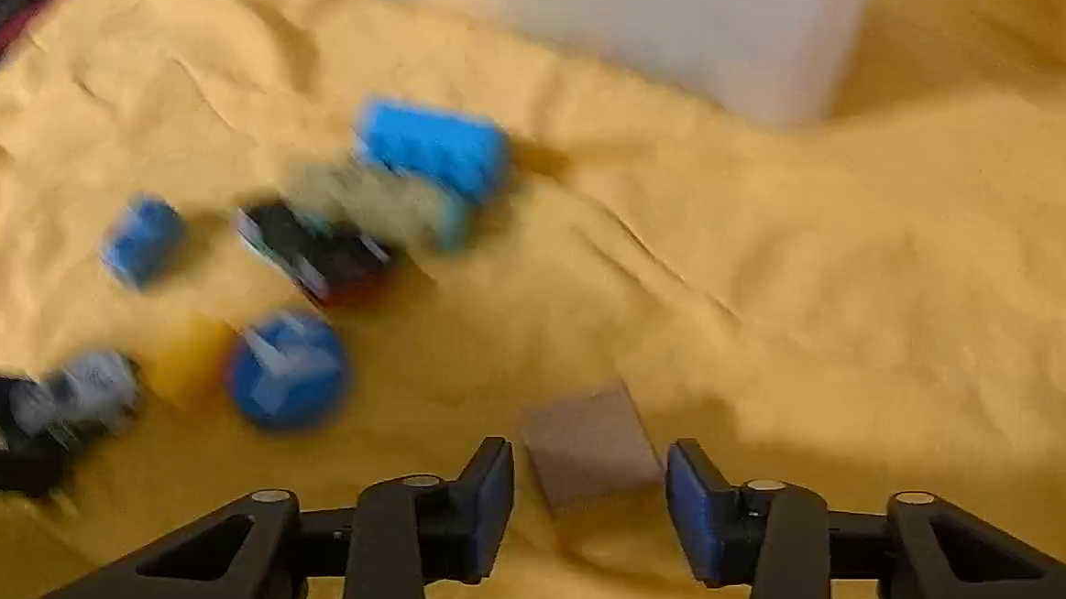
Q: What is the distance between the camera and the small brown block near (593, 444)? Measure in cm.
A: 16.7 centimeters
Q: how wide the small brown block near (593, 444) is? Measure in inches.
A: 1.2 inches
